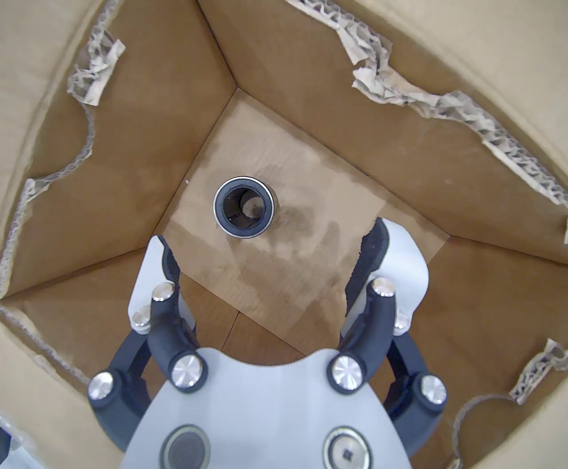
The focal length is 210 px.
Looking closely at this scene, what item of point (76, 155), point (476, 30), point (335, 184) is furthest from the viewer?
point (335, 184)

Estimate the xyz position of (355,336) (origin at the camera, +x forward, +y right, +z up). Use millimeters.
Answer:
(68, 26, -37)

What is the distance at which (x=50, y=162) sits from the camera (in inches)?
4.19

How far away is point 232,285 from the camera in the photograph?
256mm

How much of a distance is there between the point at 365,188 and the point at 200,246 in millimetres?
201

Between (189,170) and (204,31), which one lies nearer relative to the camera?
(204,31)

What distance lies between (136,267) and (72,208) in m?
0.104

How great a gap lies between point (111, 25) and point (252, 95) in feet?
0.494

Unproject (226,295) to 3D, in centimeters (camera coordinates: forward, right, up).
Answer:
(25.9, -6.0, -8.5)

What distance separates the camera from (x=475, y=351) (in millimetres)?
140

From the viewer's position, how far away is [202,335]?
7.71 inches

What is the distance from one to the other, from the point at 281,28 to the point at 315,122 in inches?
3.67

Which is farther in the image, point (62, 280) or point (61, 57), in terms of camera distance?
point (62, 280)

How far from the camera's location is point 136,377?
0.072 m

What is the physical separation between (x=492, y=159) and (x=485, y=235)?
0.113m

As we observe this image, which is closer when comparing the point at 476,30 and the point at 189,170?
the point at 476,30

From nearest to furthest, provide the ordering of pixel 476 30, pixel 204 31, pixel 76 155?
pixel 476 30 → pixel 76 155 → pixel 204 31

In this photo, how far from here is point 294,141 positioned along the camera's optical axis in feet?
0.745

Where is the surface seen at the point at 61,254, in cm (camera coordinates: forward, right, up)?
(14.5, -15.5, -2.0)

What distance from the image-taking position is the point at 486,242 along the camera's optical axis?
174 millimetres

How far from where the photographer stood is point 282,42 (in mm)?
108

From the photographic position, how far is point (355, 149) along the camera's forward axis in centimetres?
18.5

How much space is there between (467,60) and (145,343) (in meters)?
0.162
